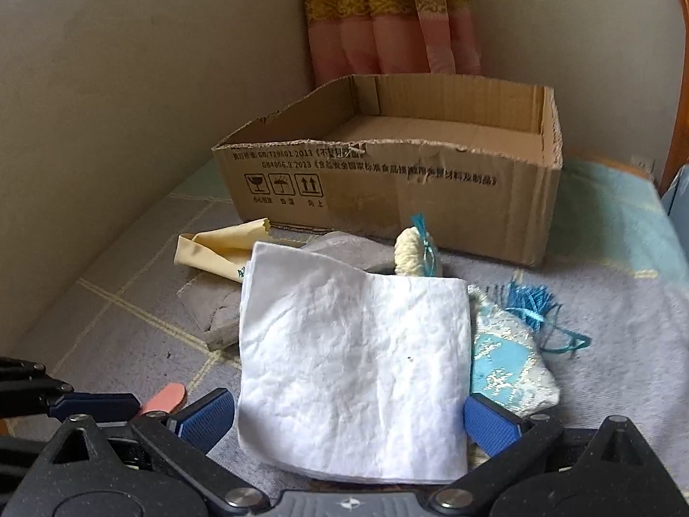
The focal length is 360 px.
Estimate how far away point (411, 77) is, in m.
0.355
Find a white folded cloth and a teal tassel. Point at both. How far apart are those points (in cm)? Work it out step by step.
White folded cloth: at (357, 371), depth ≈ 14.9 cm
Teal tassel: at (532, 299), depth ≈ 18.7 cm
Difference in the image plane ≈ 10.6 cm
Depth difference = 18.7 − 14.9 = 3.8 cm
Distance = √(difference in the image plane² + depth difference²) = √(10.6² + 3.8²) = 11.3 cm
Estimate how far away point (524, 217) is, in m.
0.187
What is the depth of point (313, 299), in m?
0.156
